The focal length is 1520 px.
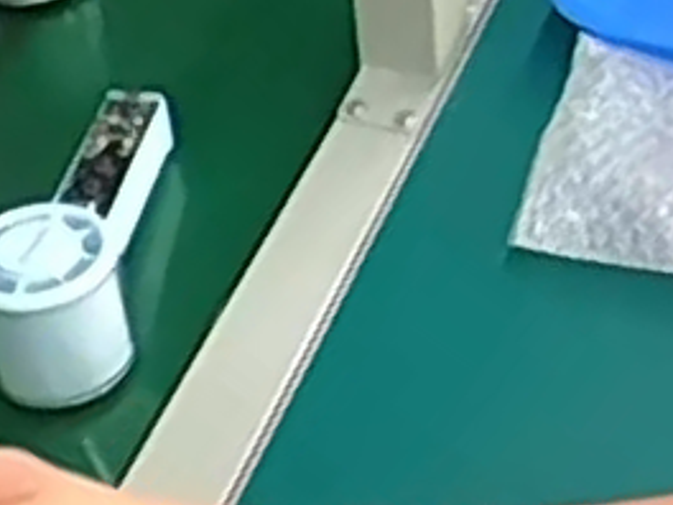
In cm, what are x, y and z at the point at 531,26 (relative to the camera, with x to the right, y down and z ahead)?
(8.7, -10.1, 67.8)

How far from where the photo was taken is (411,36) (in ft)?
2.251

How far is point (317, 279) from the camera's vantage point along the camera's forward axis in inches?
28.57

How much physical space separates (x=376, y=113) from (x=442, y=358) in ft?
0.383

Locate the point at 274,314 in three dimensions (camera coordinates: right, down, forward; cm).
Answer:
(-2.9, 3.0, 73.4)

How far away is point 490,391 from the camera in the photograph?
0.705m

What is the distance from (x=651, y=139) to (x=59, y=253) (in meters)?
0.254

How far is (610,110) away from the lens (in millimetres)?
662

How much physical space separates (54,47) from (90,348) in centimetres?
27.1

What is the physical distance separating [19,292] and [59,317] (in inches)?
1.26

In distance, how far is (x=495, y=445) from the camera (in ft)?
2.370

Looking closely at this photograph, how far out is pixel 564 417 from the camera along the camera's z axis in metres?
0.699

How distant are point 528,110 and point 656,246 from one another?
0.092m

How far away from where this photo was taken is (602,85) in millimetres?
670

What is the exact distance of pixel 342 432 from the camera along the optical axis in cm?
74.2

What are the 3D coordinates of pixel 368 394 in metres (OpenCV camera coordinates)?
(0.015, 0.067, 0.728)

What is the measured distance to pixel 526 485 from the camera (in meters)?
0.731
